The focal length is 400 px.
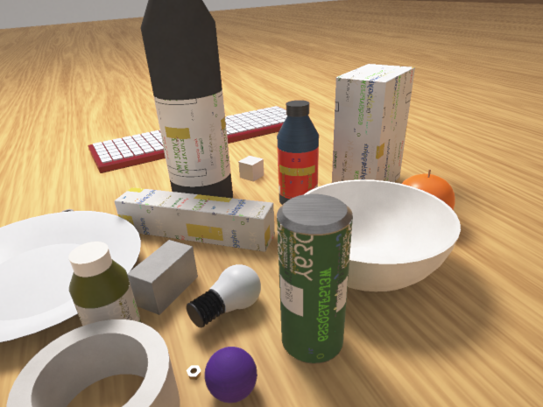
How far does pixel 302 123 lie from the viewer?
0.505 meters

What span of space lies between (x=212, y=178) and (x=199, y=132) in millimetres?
67

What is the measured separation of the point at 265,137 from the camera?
2.660 feet

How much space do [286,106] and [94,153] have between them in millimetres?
419

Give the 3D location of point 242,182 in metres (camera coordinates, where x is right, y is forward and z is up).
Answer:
(-0.047, 0.633, 0.033)

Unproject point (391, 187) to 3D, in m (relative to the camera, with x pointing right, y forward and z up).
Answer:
(0.137, 0.463, 0.018)

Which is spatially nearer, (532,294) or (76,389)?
(76,389)

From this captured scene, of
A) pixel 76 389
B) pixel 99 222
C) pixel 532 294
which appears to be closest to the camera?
pixel 76 389

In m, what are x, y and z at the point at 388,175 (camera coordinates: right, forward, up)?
(0.168, 0.581, 0.040)

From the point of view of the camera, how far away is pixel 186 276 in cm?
40.8

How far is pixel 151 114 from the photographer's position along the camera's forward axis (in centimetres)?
100.2

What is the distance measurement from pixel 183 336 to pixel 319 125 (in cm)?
61.1

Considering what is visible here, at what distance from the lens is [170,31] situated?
44.5 cm

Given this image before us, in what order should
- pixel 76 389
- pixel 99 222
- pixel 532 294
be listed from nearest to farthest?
pixel 76 389 < pixel 532 294 < pixel 99 222

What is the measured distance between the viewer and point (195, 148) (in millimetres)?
510

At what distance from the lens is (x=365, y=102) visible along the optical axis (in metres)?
0.510

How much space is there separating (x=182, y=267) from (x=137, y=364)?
0.364ft

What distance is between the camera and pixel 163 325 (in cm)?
36.8

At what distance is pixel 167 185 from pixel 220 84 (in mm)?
202

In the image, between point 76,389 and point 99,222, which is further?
point 99,222

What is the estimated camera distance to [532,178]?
1.972 feet

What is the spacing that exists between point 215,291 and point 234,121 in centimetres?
56.7
